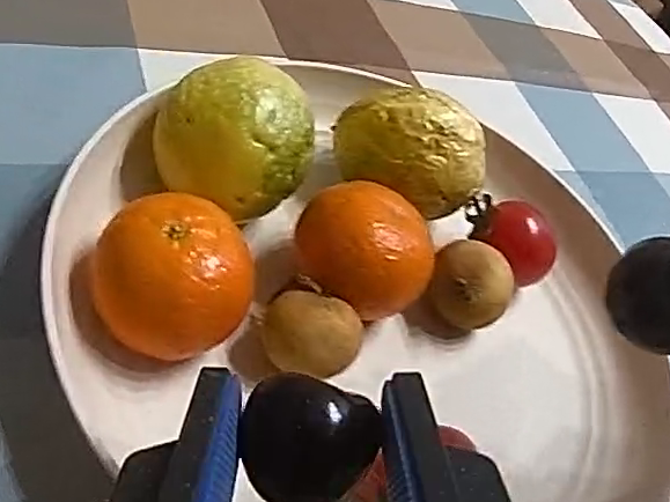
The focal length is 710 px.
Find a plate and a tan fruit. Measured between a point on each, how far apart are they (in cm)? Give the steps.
Plate: at (569, 408), depth ≈ 24.3 cm
Tan fruit: at (473, 282), depth ≈ 23.8 cm
Offset in the image plane ≈ 6.3 cm
Depth offset = 24.3 - 23.8 = 0.5 cm
Total distance = sqrt(offset in the image plane^2 + depth offset^2) = sqrt(6.3^2 + 0.5^2) = 6.3 cm
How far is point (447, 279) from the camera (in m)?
0.242
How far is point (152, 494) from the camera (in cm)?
8.8
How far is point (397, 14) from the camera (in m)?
0.417
